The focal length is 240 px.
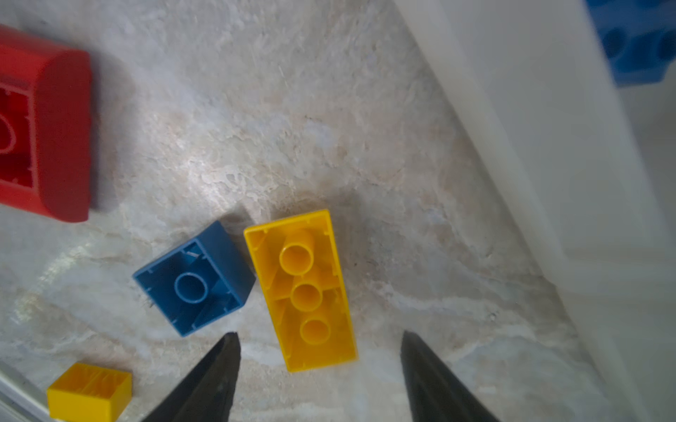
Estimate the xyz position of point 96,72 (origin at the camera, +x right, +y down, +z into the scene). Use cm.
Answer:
(-9.0, -5.1, 9.3)

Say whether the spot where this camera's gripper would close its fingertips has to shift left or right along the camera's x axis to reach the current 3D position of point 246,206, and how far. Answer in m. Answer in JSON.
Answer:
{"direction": "left", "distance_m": 0.037}

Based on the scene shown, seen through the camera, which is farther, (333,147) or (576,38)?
(333,147)

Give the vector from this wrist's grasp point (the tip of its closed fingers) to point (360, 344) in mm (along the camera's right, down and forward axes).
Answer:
(18, 17, 33)

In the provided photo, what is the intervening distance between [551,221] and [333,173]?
0.08 meters

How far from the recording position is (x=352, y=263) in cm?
11.5

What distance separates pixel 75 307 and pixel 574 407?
0.931 feet

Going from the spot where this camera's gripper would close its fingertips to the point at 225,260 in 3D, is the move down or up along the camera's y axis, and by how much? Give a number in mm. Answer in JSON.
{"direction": "up", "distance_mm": 32}

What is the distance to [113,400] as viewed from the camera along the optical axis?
4.87 inches

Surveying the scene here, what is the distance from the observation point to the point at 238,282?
98 millimetres

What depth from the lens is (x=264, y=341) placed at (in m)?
0.13

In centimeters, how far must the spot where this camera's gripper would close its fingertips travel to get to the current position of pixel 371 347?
4.5

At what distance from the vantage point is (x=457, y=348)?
0.13 metres

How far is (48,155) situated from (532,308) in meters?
0.22

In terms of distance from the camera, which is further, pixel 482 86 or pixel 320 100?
pixel 320 100

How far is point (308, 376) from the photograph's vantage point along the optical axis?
134 millimetres

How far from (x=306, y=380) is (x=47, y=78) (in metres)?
0.16

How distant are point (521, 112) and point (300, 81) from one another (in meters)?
0.07

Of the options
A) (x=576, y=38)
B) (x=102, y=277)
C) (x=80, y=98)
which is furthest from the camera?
(x=102, y=277)

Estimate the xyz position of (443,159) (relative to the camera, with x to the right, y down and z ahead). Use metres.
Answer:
(0.051, -0.021, 0.102)

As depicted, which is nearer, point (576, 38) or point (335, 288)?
point (576, 38)

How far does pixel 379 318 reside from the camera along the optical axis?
0.406ft

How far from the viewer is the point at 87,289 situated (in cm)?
11.9

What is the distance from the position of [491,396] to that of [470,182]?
0.12 m

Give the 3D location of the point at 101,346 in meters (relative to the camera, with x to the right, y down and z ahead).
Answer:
(-0.122, 0.069, 0.129)

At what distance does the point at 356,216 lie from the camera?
109 mm

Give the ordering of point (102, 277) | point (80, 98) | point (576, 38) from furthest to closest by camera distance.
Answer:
point (102, 277) > point (80, 98) > point (576, 38)
